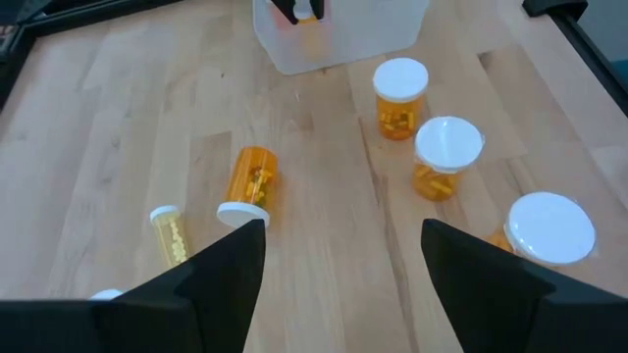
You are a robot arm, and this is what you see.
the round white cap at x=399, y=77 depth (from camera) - 10.3 in
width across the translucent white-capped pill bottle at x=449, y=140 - 1.6 in
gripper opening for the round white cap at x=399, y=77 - 1.7 in
